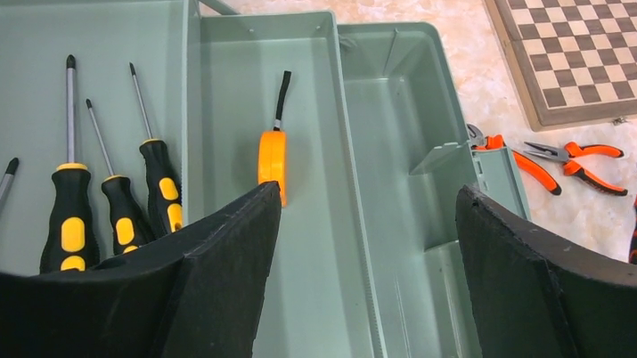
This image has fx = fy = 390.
What's the lateral misalignment of the tape measure relative to the jaws? 0.075 metres left.
What's the remaining forward stroke to the black-and-yellow screwdriver near (x=70, y=248)? 0.019 metres.
The gripper needs to line up with the black-and-yellow screwdriver near (x=70, y=248); what side-to-side move does that take? 0.180 metres left.
